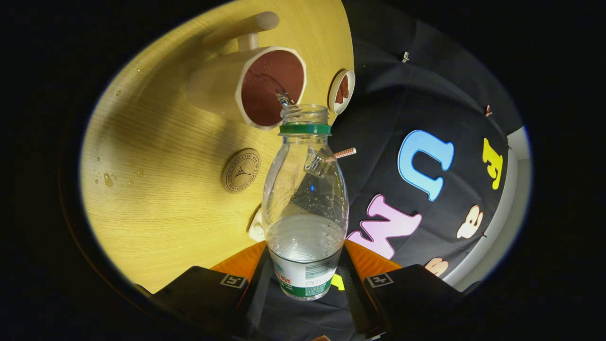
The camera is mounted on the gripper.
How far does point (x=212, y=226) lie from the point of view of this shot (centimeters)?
25 cm
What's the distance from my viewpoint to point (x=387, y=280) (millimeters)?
60 mm
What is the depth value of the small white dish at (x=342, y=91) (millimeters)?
477 mm
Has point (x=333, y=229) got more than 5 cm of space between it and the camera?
yep
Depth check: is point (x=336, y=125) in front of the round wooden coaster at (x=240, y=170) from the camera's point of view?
nope
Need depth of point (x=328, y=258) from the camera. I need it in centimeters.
10 cm
